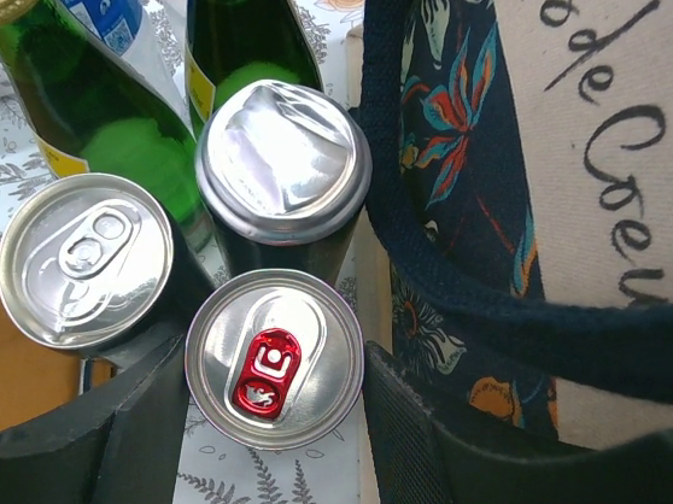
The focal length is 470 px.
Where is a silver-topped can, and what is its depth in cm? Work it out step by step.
Position in the image: (282, 157)
Edges: (197, 173), (369, 186)
Size in pixels = √((369 - 197)² + (186 - 173)²) = 172 px
Physical size ≈ 5.2 cm
Depth = focal length × physical size / size in pixels = 470 × 5.2 / 172 = 14.2 cm
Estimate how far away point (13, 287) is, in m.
0.14
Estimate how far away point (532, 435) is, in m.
0.08
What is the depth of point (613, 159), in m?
0.10
